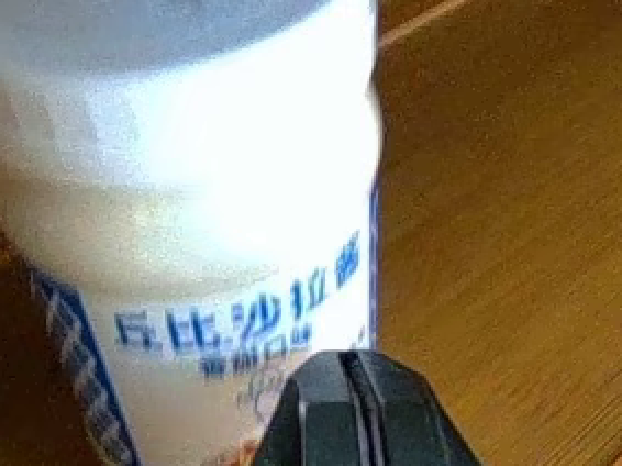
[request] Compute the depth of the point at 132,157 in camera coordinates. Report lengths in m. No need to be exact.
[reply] 0.10 meters
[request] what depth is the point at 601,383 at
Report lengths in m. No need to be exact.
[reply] 0.18 meters
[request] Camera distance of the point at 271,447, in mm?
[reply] 87 millimeters
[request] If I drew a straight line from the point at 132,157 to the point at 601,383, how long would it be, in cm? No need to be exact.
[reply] 12 centimeters
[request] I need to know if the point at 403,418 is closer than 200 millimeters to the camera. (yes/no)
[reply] yes
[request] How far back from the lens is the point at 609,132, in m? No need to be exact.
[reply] 0.26 meters
